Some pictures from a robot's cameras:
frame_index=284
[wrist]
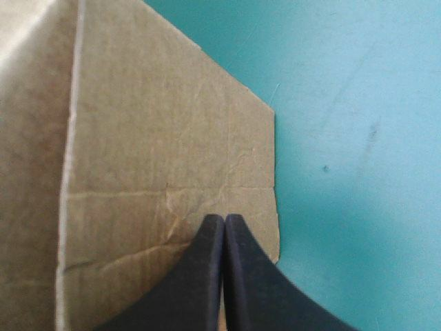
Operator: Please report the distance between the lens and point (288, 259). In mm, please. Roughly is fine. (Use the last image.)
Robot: around 235 mm
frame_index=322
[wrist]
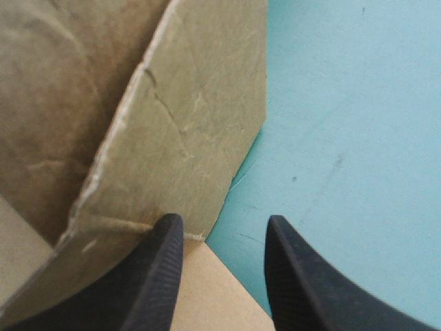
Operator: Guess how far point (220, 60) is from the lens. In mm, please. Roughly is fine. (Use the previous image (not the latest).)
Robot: around 270 mm
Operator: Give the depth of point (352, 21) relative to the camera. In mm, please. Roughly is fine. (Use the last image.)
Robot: around 295 mm
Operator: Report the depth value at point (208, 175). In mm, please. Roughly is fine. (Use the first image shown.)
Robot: around 142 mm
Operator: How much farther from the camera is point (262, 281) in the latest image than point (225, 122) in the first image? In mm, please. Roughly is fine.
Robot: 71 mm
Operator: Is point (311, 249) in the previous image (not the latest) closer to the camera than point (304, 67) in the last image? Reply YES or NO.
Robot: YES
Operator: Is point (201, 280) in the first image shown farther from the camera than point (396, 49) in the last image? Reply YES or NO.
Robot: NO
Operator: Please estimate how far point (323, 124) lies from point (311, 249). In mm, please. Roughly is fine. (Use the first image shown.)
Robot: around 86 mm
